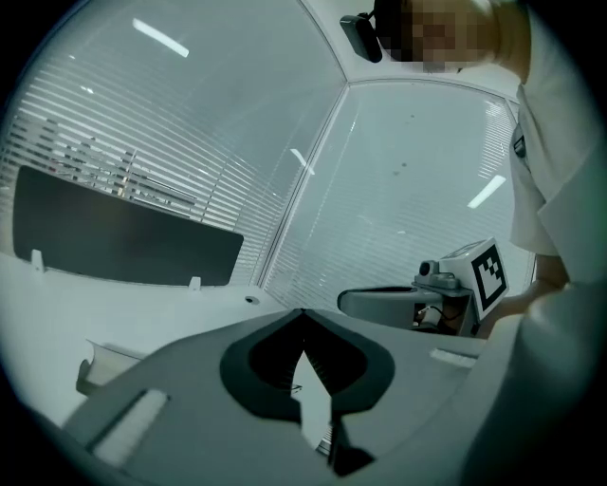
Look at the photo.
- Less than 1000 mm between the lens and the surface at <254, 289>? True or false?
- True
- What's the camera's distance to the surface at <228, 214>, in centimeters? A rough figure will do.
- 52 cm
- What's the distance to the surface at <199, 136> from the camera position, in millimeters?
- 331 mm
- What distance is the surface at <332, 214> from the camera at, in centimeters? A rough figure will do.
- 67 cm
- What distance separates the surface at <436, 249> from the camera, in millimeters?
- 419 mm
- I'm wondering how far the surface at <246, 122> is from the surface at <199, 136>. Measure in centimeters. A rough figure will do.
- 19 cm
